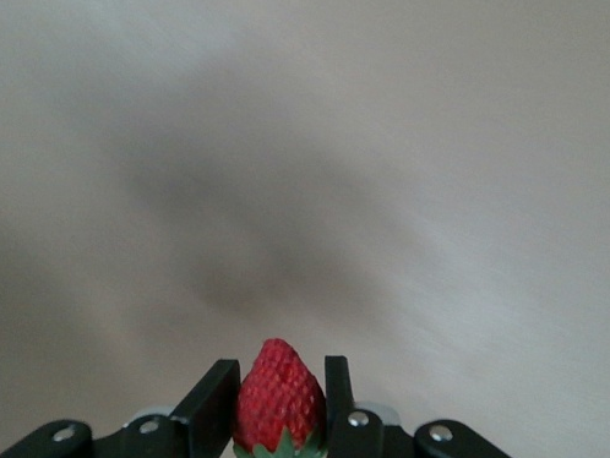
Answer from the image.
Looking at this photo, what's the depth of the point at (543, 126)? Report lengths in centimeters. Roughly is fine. 23 cm
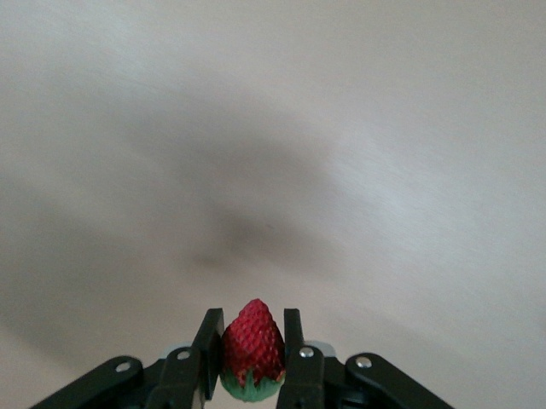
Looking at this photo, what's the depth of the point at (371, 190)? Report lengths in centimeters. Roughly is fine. 24 cm
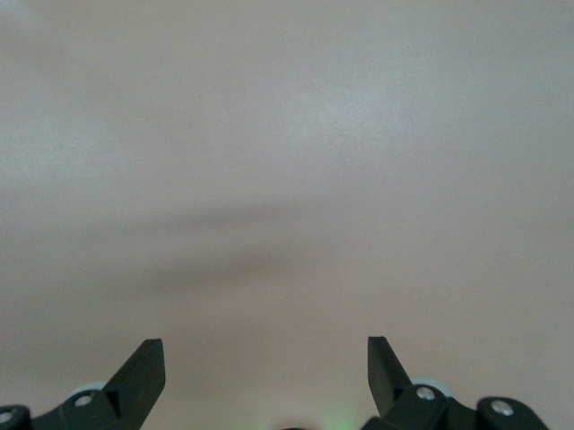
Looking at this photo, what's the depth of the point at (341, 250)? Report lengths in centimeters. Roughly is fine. 64 cm
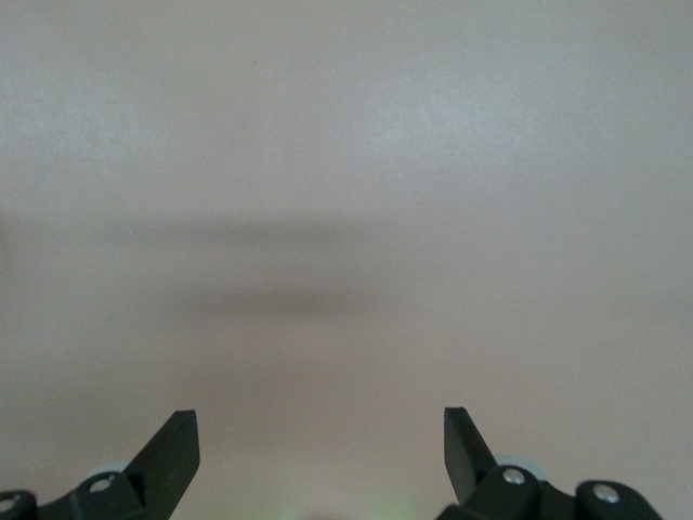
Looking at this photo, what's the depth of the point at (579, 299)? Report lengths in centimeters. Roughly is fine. 54 cm
